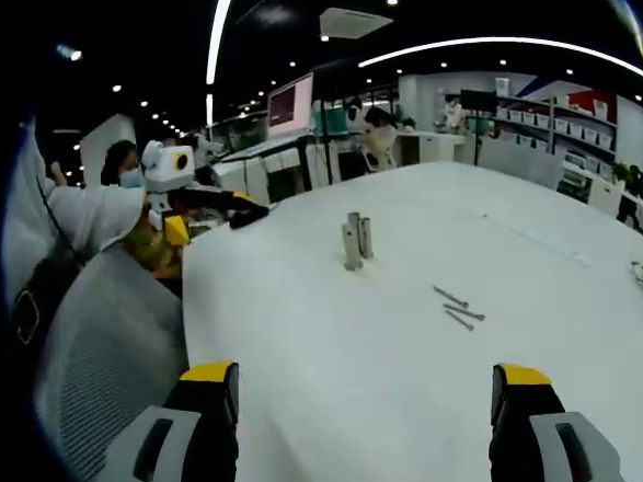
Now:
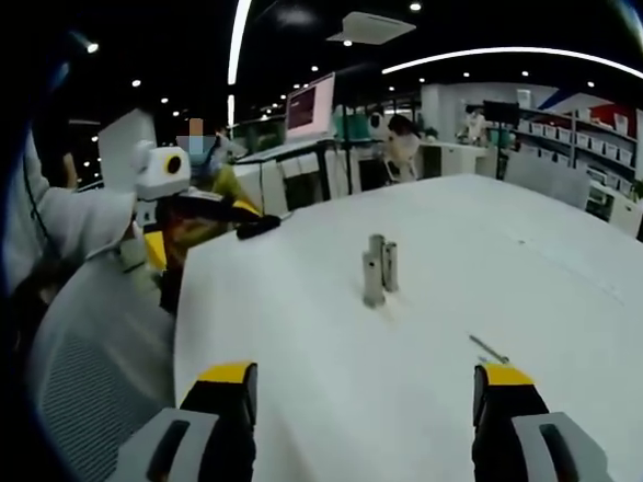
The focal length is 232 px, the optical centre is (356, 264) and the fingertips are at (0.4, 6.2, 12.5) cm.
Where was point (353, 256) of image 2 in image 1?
[334, 232]
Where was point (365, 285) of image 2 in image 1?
[345, 253]
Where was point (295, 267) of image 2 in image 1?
[285, 247]
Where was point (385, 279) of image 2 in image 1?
[361, 248]
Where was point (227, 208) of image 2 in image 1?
[228, 198]
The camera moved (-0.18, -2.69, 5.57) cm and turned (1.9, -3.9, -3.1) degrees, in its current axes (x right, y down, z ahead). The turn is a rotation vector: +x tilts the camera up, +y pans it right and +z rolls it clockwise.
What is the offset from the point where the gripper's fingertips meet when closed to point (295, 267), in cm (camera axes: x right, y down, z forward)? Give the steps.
In image 1: (285, 247)
Lens distortion: too large to triangulate
Depth by eye ≈ 35.5 cm
Right of the camera ≈ -9.6 cm
Down from the camera ≈ 0.5 cm
Offset = (right, down, depth) - fingertips = (-9.6, 0.5, 35.5) - (0.4, 6.2, 12.5) = (-10.0, -5.7, 23.0) cm
Is that point where the fingertips would close? no
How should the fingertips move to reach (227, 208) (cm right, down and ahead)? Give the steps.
In image 1: (228, 198)
Lens distortion: too large to triangulate
Depth by eye ≈ 26.9 cm
Right of the camera ≈ -17.3 cm
Down from the camera ≈ -7.5 cm
Offset = (right, down, depth) - fingertips = (-17.3, -7.5, 26.9) - (0.4, 6.2, 12.5) = (-17.7, -13.7, 14.4) cm
Is that point where the fingertips would close? no
